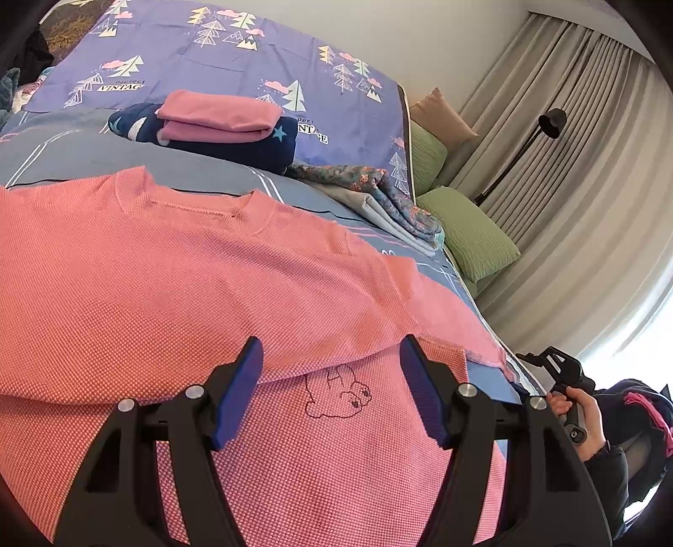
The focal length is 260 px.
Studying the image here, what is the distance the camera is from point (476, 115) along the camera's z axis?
3.988 ft

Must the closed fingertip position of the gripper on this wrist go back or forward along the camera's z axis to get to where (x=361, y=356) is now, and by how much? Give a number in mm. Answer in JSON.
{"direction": "forward", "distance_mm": 34}

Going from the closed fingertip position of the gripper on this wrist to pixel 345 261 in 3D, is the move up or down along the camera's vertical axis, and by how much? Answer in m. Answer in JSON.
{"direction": "up", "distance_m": 0.045}

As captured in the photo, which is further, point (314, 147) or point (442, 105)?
point (442, 105)

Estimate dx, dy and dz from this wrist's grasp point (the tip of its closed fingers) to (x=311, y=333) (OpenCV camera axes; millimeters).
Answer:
(-12, 3, 27)

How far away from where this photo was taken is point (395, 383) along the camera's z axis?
0.16 metres

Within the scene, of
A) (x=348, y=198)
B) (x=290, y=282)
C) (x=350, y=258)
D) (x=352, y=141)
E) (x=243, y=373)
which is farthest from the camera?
(x=352, y=141)

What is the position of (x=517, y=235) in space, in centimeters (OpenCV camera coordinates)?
(90.3, -18.3, 102.1)

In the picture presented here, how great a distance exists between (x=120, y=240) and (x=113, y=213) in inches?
1.16

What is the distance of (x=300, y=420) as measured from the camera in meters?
0.11

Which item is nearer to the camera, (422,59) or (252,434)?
(252,434)

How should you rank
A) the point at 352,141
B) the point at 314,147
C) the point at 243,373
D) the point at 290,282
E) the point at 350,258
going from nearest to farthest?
the point at 243,373 → the point at 290,282 → the point at 350,258 → the point at 314,147 → the point at 352,141

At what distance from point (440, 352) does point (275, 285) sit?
143 millimetres

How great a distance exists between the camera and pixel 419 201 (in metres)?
1.24

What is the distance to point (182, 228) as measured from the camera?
0.16m

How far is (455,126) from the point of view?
114.4 cm

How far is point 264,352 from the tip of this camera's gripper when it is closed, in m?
0.04

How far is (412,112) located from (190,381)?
57.43 inches

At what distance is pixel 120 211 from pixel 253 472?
17.5cm

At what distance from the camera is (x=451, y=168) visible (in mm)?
1353

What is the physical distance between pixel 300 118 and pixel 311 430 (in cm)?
84.3

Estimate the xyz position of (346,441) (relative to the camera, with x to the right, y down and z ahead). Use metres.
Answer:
(0.007, 0.088, 0.114)

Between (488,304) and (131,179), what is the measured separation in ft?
4.63

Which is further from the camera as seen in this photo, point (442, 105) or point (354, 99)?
point (442, 105)

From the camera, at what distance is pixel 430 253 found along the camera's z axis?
45.5 cm

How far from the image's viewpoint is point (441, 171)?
1386mm

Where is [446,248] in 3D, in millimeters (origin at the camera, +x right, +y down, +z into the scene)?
(481, -105, 1016)
